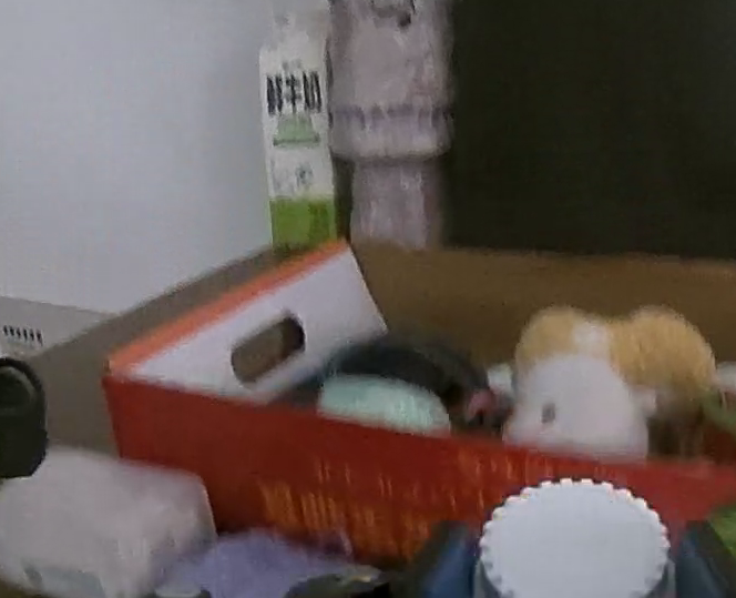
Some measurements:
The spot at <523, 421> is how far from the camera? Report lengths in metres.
Looks like 0.347 m.
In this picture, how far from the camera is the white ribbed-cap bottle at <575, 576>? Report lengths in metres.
Roughly 0.124 m.
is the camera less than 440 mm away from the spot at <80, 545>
Yes
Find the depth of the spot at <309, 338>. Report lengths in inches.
It's 19.3 in away.
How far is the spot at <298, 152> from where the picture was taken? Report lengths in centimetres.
I'd say 82.1 cm.
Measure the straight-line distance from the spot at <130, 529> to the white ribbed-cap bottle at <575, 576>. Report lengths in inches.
roughly 8.9 in
